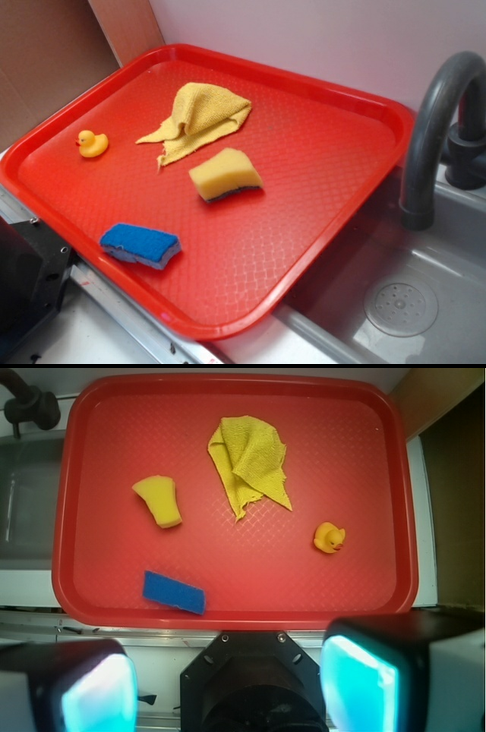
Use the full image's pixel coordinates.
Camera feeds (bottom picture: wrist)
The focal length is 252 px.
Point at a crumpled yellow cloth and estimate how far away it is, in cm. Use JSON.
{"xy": [251, 460], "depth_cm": 25.4}
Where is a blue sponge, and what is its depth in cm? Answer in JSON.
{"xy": [174, 591], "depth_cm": 26.3}
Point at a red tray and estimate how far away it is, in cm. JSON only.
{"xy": [364, 460], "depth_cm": 29.6}
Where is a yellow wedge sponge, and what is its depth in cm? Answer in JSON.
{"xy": [160, 498], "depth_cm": 25.4}
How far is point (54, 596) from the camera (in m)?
0.280
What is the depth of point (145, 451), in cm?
28.9
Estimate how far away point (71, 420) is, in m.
0.283
